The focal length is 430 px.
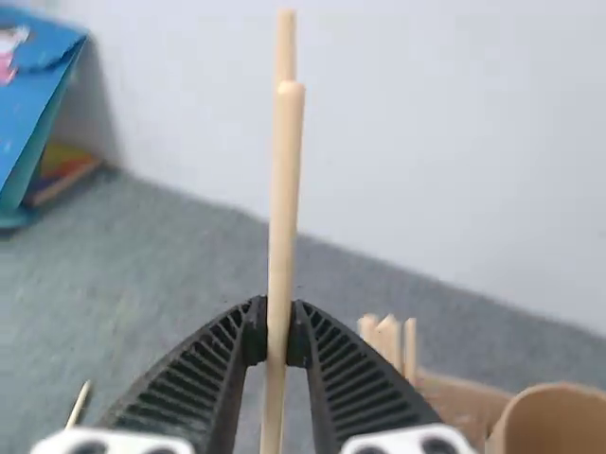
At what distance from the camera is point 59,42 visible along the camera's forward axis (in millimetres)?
520

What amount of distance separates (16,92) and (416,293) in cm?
52.9

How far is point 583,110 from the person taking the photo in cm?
34.8

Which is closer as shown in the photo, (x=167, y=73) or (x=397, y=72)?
(x=397, y=72)

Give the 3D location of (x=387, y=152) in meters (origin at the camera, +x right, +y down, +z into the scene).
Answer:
(0.077, -0.077, 0.440)

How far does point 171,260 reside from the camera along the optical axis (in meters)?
0.498

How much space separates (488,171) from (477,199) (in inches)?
1.23

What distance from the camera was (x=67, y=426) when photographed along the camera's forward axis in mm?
351

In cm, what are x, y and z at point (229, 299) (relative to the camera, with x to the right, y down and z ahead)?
(-9.0, 7.7, 45.9)

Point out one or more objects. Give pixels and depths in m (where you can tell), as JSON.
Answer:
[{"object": "upright chopstick", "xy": [284, 189]}, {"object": "basket", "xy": [454, 397], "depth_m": 0.228}]

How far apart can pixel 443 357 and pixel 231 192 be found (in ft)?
1.074

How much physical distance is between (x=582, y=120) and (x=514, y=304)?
0.212 m

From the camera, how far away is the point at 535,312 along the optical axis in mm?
469

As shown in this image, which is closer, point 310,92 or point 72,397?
point 72,397

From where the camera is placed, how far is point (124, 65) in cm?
52.5

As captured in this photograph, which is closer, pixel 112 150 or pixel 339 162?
pixel 339 162

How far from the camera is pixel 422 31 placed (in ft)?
1.203

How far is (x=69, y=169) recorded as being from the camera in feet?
2.005
